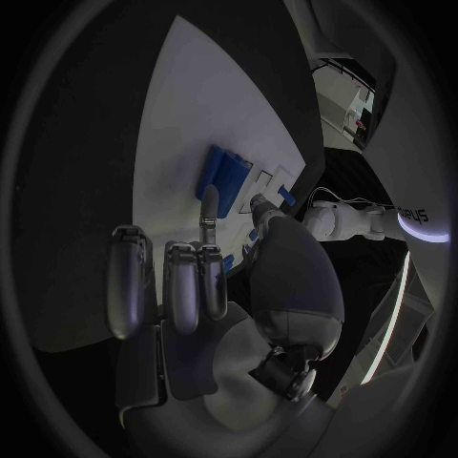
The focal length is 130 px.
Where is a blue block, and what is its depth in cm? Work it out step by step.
Location: (224, 171)
Opposite edges: (213, 179), (237, 191)
Apparent size = sqrt((237 - 213)**2 + (191 - 179)**2) = 27 px
True size ~ 2.7 cm
Depth = focal length * true size / apparent size = 130 * 2.7 / 27 = 13.0 cm
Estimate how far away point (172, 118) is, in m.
0.083
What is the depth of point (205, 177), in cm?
12.8
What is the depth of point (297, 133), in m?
0.194
